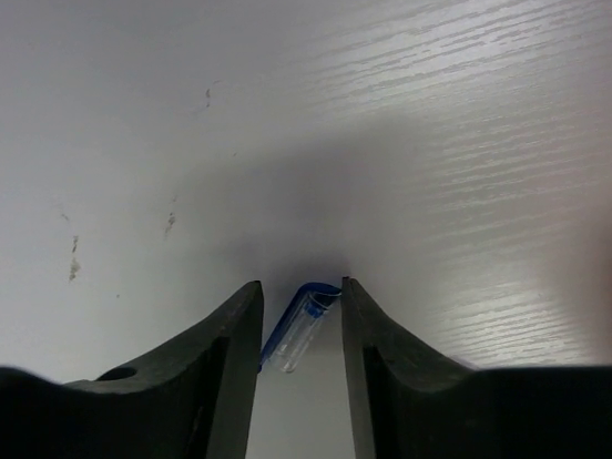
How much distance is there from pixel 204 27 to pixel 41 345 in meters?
0.14

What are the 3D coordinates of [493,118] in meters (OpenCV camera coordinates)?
(0.057, -0.034, 0.131)

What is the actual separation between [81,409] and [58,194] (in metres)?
0.14

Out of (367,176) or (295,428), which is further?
(295,428)

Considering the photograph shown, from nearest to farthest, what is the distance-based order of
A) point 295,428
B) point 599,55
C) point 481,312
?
point 599,55, point 481,312, point 295,428

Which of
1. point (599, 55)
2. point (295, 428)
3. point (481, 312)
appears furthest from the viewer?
point (295, 428)

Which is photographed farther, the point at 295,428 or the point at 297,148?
the point at 295,428

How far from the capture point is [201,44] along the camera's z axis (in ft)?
0.46

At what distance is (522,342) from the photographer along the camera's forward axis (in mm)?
145

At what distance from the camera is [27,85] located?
0.500ft

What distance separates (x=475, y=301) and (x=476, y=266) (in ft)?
0.04

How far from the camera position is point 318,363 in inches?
6.28

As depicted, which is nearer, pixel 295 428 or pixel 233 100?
pixel 233 100

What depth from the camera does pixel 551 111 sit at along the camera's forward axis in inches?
5.03

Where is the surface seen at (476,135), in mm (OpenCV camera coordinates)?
(52, -29, 133)

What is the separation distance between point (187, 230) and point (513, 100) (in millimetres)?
114

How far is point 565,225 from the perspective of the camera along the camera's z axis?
13.5 centimetres

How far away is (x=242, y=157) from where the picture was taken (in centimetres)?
14.6

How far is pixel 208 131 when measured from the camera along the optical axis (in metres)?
0.15

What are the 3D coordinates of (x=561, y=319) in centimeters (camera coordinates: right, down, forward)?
(8.5, 3.0, 14.2)

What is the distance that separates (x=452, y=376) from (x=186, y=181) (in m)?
0.11

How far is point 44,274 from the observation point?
0.17 metres

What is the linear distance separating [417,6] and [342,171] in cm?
5.3
